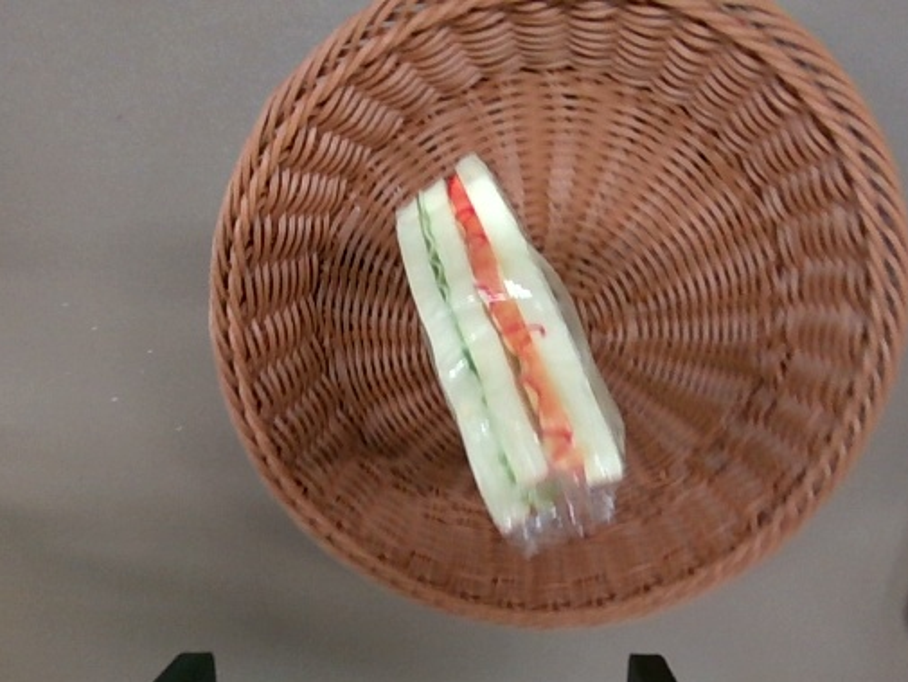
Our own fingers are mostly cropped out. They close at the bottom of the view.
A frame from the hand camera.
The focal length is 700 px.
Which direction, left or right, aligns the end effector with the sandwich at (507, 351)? I'd say right.
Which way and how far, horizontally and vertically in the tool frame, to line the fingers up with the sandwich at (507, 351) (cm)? Shift 2.3 cm right and 6.9 cm up.
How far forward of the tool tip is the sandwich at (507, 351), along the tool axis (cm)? Still 10.6 cm.
